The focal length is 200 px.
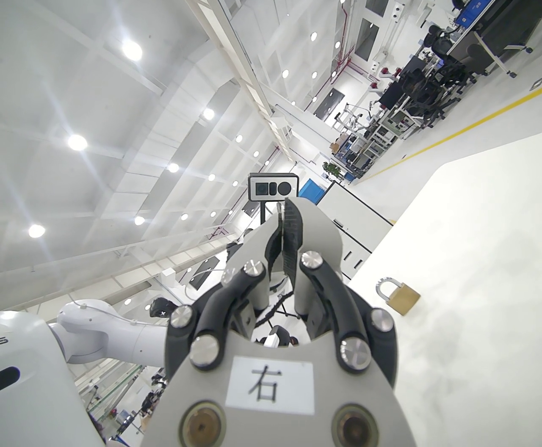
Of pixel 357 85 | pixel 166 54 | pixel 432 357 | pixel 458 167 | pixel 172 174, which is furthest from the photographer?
pixel 357 85

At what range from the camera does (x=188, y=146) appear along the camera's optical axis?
4.491 metres

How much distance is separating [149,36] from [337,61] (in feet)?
19.993

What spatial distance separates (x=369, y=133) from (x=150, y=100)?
5383 millimetres

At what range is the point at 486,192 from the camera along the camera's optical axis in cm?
31.9

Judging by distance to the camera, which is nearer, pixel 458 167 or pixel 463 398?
pixel 463 398

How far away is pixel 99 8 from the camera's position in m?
1.904

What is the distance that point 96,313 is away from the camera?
0.482m

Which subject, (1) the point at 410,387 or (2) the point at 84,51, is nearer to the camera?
(1) the point at 410,387

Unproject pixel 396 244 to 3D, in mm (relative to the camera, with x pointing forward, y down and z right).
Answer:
(487, 80, 299)

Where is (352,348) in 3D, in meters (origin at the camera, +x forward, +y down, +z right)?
(0.067, 0.047, 0.027)

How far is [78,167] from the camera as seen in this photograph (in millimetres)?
2908

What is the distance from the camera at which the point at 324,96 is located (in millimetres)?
6931

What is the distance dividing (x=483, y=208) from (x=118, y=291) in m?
6.347

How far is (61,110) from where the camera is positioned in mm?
2247

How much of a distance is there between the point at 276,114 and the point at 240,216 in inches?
149.66

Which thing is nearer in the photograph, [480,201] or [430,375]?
[430,375]

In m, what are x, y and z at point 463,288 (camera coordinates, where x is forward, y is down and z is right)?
(0.249, 0.100, 0.247)

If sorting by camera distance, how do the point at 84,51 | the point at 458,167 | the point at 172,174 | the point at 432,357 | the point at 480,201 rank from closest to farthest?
the point at 432,357 < the point at 480,201 < the point at 458,167 < the point at 84,51 < the point at 172,174

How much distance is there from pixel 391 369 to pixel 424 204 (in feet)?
1.762

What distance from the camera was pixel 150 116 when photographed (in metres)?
3.293

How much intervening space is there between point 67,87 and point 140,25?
49.20 inches

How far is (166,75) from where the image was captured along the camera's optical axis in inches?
123.81
